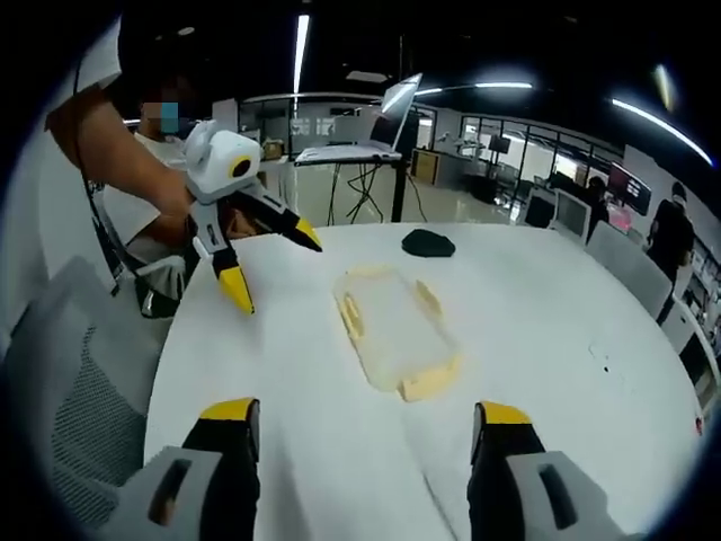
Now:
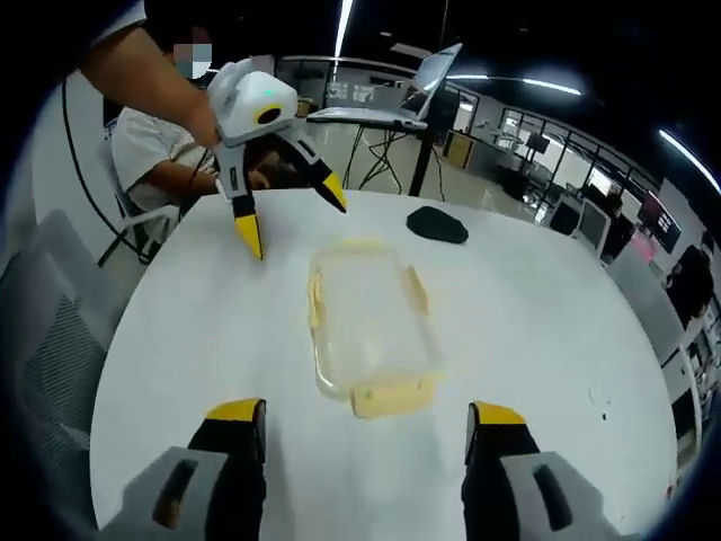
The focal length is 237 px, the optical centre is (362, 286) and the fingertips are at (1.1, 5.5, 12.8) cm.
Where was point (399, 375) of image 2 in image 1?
[431, 363]
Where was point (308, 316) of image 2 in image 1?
[346, 331]
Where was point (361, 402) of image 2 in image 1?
[408, 388]
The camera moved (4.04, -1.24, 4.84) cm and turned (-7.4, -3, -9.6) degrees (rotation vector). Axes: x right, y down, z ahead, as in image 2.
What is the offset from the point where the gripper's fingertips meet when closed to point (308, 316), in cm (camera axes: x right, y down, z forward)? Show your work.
Match in image 1: (346, 331)
Lens distortion: small
With the camera's turn undone = (346, 331) rotated by (7.4, 3, 9.6) degrees = (354, 298)
Parallax in x = 354 - 308 = 46 px
Pixels from centre = 354 - 362 = -8 px
Depth = (focal length · move right - pixels from centre · move ahead) / parallax = (237 · 4.04 - (-8) · 4.84) / 46 = (957.48 - (-38.72)) / 46 = 996.2 / 46 = 21.7 cm
Right of the camera ≈ -5.1 cm
Down from the camera ≈ 2.8 cm
Offset = (right, down, depth) - fingertips = (-5.1, 2.8, 21.7) - (1.1, 5.5, 12.8) = (-6.2, -2.7, 8.9) cm
Between the fingers? no
